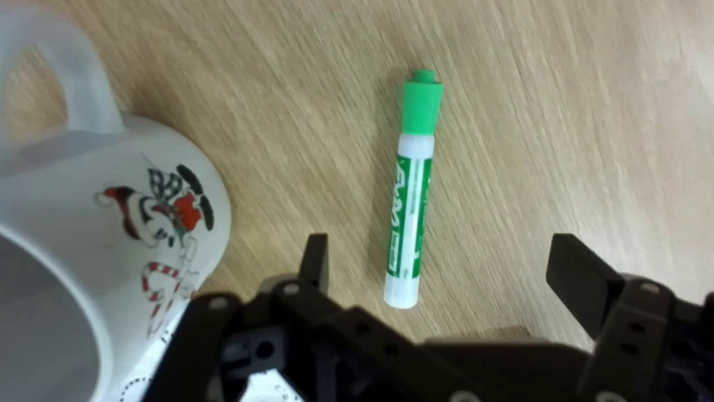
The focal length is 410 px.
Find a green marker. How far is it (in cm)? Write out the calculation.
Position in the image: (409, 206)
Edges: (396, 307), (424, 70)
Span in pixels = √((424 - 396)² + (307 - 70)²) = 239 px
Physical span ≈ 11.4 cm
Distance from the camera = focal length · physical span / span in pixels = 410 · 11.4 / 239 = 19.6 cm
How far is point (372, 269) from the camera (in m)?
0.22
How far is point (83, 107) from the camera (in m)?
0.14
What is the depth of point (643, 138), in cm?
19.3
